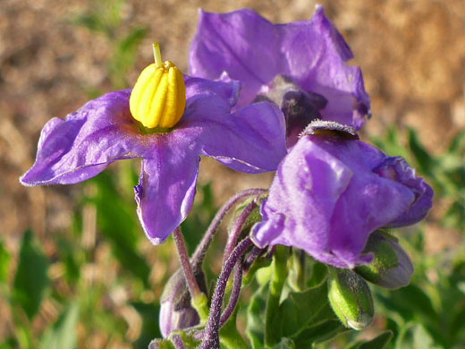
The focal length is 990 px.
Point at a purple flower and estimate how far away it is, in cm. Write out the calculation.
Pixel: (161, 149)
Endpoints: (21, 176), (283, 133)
Apparent span = sqrt((283 - 21)**2 + (176 - 133)**2) = 266 px
True span ~ 3.0 cm
Depth = focal length * true span / apparent span = 990 * 3.0 / 266 = 11.2 cm
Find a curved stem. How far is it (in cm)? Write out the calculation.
Pixel: (190, 276)
Endpoints: (174, 229), (205, 320)
Apparent span = sqrt((205 - 174)**2 + (320 - 229)**2) = 96 px
True span ~ 1.1 cm
Depth = focal length * true span / apparent span = 990 * 1.1 / 96 = 11.3 cm
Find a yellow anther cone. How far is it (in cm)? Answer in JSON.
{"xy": [158, 94], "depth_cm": 11.2}
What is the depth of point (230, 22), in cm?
13.1
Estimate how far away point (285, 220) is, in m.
0.098
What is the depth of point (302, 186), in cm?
9.8
